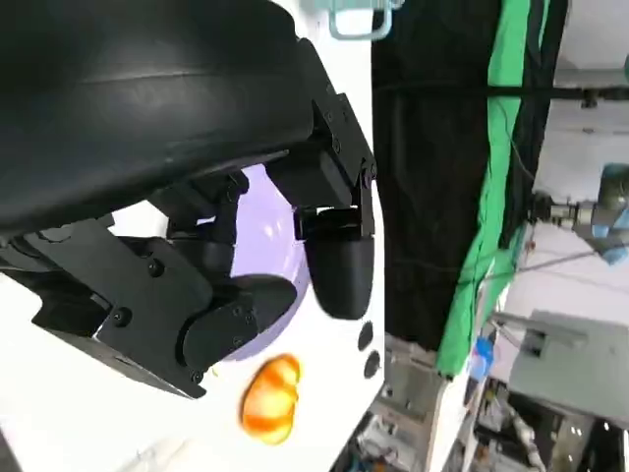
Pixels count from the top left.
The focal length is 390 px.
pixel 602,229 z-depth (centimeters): 114.8
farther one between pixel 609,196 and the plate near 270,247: pixel 609,196
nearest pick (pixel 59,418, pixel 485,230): pixel 59,418
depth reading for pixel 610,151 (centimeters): 161.5
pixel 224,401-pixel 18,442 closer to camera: pixel 18,442
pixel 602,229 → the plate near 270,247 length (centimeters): 115.7
